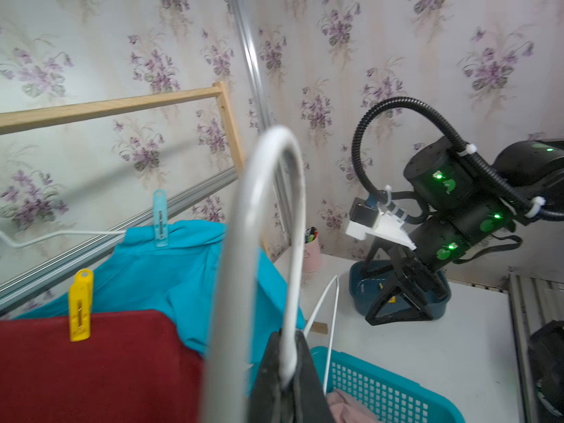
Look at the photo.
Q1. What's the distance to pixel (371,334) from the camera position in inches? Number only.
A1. 23.6

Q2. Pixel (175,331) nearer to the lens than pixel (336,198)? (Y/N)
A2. Y.

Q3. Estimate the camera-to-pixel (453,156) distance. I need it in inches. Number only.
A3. 10.2

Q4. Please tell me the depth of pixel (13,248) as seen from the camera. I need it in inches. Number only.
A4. 17.3

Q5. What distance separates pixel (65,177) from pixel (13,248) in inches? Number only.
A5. 5.6

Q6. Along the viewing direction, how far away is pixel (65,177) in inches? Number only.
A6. 19.3

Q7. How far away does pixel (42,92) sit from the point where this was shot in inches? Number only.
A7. 18.0

